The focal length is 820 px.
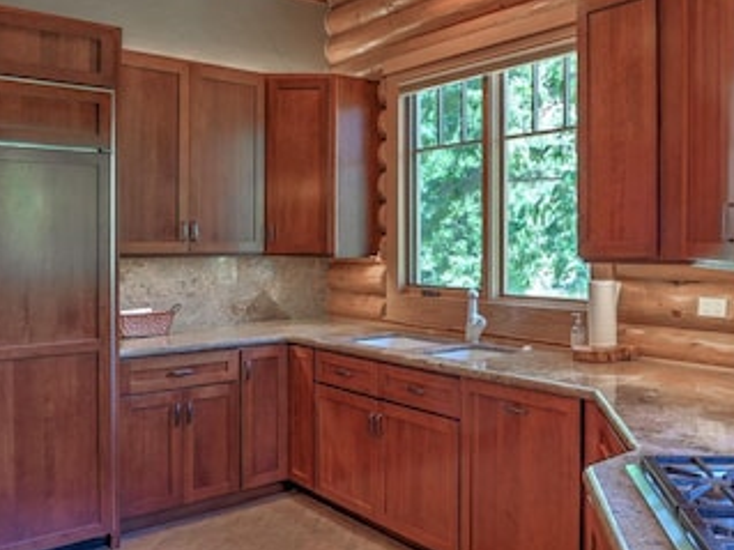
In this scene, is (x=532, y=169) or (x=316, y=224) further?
(x=316, y=224)

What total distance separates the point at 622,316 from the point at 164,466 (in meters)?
2.29

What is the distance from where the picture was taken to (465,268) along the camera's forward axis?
4402 millimetres

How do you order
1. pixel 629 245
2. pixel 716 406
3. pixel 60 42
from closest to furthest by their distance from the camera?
1. pixel 716 406
2. pixel 629 245
3. pixel 60 42

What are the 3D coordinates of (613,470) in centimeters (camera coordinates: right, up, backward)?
(52, -41, -166)

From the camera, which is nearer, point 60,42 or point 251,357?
point 60,42

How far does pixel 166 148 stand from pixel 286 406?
1471mm

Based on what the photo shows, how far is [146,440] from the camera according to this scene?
3998mm

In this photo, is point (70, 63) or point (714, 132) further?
point (70, 63)

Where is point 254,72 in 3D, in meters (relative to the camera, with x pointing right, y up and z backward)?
(-0.61, 1.12, -4.85)

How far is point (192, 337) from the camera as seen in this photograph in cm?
449

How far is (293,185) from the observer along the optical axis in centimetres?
484

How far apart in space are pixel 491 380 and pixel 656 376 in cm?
62

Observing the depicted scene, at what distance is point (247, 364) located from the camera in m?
4.32

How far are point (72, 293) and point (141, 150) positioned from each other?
1.03 metres

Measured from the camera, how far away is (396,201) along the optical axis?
4809 mm

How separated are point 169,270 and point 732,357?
3.13m

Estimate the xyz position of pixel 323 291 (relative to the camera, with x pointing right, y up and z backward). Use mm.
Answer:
(-273, -116, -5445)

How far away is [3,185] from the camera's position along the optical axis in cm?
346

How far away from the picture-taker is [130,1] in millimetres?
4762

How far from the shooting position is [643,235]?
2.77 metres

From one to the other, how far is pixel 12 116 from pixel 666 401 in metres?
2.73

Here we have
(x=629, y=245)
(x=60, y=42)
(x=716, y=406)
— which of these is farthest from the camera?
(x=60, y=42)
